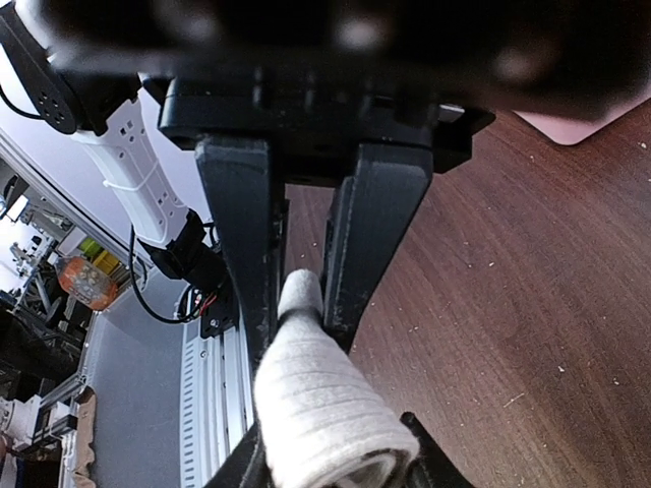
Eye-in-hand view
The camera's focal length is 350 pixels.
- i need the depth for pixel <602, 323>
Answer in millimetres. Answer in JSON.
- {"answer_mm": 210}
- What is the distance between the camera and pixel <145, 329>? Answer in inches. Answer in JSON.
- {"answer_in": 22.5}
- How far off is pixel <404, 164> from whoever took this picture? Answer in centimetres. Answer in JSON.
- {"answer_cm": 8.1}
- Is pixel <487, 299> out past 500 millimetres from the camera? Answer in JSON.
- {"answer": false}
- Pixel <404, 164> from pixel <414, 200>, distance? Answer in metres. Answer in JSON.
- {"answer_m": 0.010}
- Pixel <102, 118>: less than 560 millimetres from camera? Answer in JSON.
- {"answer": true}
